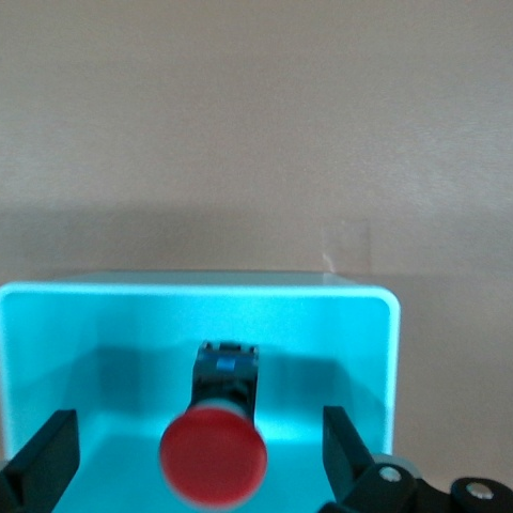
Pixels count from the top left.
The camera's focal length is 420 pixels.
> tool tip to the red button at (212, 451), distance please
2.5 centimeters
